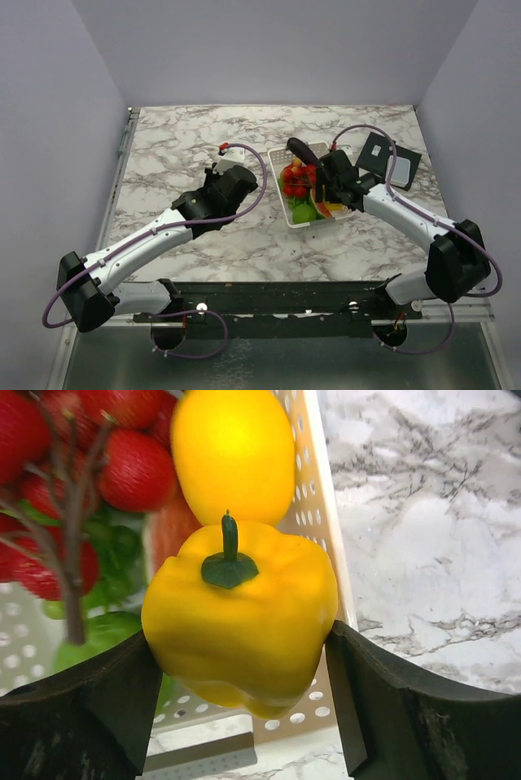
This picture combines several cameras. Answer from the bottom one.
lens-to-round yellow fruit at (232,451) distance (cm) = 15
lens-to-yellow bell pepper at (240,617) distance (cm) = 10
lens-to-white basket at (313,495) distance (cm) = 16
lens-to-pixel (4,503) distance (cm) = 13
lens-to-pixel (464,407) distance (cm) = 22
